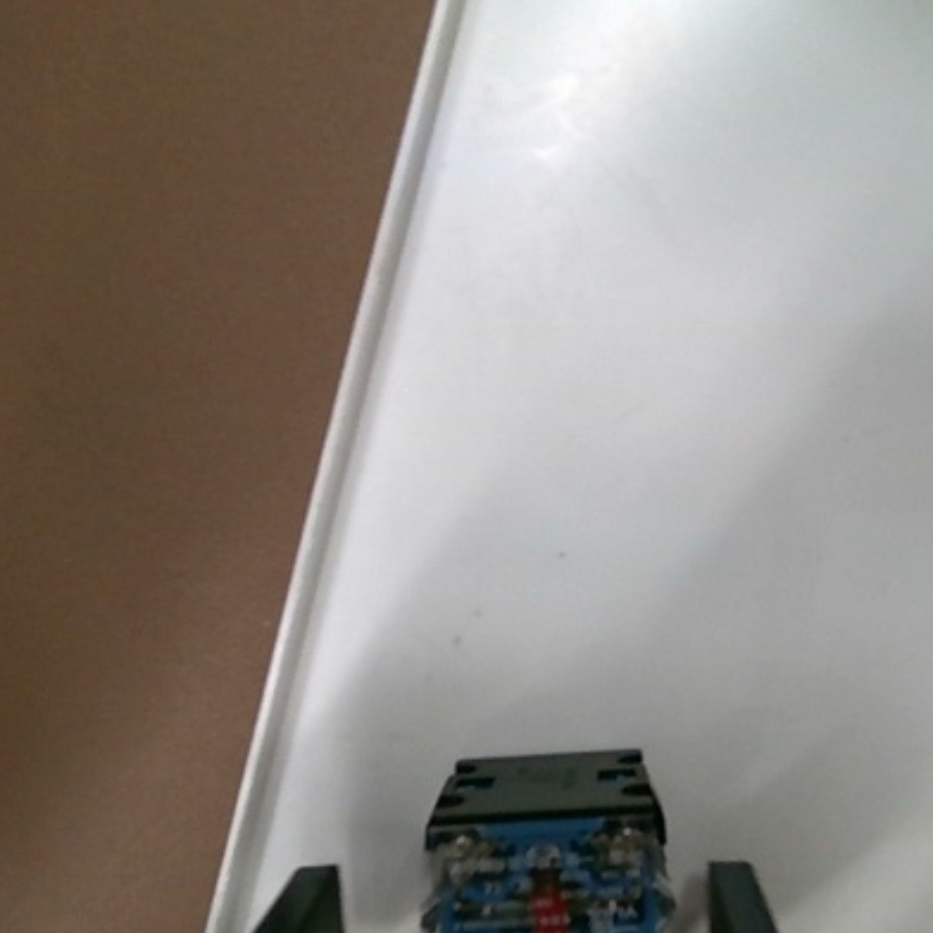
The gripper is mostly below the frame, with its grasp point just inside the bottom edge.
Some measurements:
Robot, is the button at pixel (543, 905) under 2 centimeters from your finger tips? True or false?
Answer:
False.
